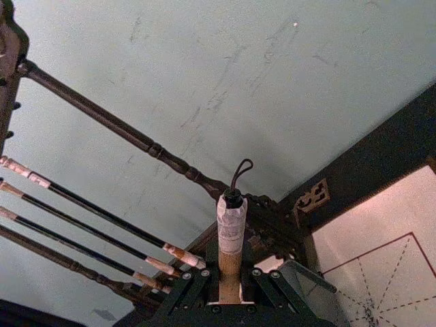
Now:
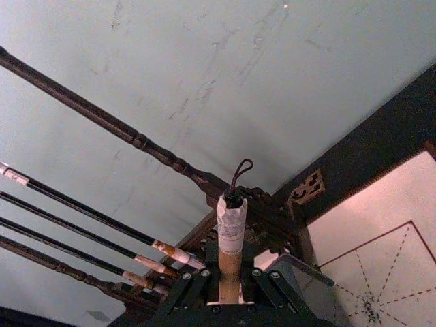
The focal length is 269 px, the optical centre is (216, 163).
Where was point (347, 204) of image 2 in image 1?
[350, 214]
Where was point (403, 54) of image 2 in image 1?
[408, 70]
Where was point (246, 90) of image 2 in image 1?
[255, 101]
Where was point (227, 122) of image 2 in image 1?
[237, 131]
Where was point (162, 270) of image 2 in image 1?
[171, 272]
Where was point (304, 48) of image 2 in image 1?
[312, 63]
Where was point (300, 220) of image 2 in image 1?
[305, 227]
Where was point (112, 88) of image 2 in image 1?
[128, 97]
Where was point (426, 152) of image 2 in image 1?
[427, 166]
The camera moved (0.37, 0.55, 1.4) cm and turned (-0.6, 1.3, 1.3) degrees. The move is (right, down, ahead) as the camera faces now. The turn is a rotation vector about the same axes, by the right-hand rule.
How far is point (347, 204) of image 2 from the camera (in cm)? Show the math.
Match in image 1: (350, 214)
Lens distortion: small
Without the rotation = (350, 214) rotated by (0.6, -1.3, -1.3) degrees = (343, 208)
Shift in x = 343 - 347 = -4 px, too small to triangulate
Depth ~ 26.5 cm
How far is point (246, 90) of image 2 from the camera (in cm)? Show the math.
Match in image 1: (255, 101)
Lens distortion: small
Without the rotation = (255, 101) rotated by (0.6, -1.3, -1.3) degrees = (247, 97)
Shift in y = 97 - 90 = 7 px, too small to triangulate
Depth ~ 31.0 cm
